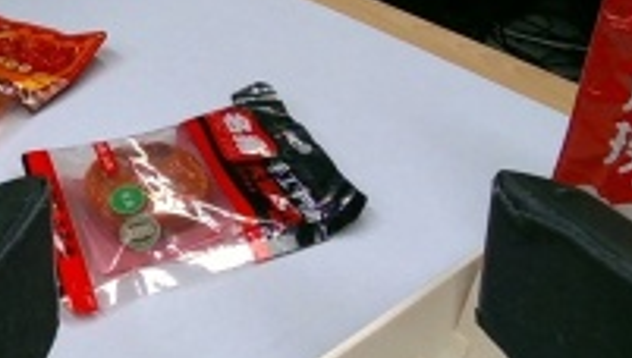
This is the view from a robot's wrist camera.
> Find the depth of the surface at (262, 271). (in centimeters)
31.9
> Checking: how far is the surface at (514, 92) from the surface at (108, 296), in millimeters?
296
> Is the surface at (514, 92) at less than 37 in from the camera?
yes
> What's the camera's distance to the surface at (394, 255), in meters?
0.335
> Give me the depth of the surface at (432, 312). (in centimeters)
25.6
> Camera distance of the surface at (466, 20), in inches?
75.2
